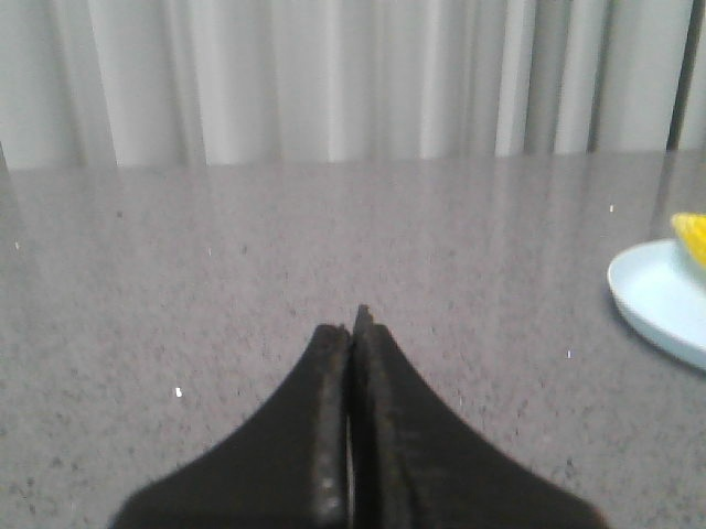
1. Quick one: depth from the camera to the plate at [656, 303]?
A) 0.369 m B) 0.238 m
A
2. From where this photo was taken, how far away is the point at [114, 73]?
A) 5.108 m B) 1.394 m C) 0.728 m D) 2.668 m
C
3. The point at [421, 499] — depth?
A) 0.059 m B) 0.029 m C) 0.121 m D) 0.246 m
A
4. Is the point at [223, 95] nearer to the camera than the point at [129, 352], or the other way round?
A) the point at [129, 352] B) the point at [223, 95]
A
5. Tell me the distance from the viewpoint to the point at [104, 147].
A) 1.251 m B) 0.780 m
B
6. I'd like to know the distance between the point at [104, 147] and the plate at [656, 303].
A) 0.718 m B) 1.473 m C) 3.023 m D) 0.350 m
A
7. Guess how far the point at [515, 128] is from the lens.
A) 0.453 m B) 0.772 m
B
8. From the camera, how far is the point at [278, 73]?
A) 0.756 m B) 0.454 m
A
